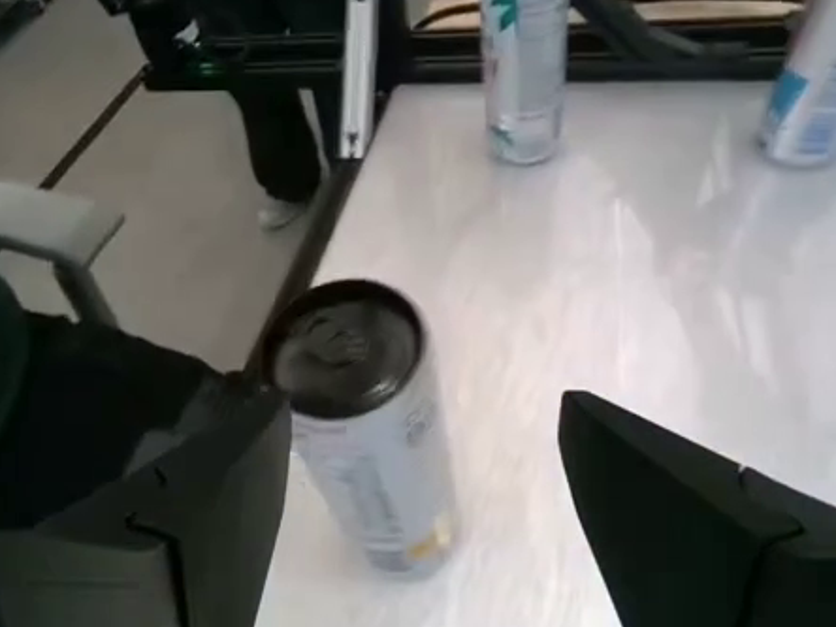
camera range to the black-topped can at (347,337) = 19.3 cm
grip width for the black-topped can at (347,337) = 4.9 cm
